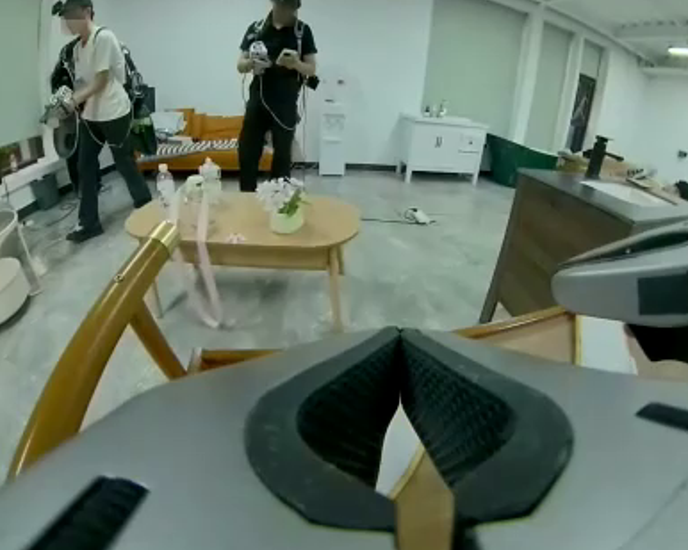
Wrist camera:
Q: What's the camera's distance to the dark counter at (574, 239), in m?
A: 0.607 meters
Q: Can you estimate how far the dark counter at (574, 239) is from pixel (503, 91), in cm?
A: 345.8 centimeters
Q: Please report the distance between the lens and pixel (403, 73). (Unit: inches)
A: 97.6 inches
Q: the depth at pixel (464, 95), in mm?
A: 2700 millimeters
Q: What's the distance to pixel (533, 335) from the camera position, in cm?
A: 30.7 centimeters
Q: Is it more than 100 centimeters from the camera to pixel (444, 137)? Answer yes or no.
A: yes
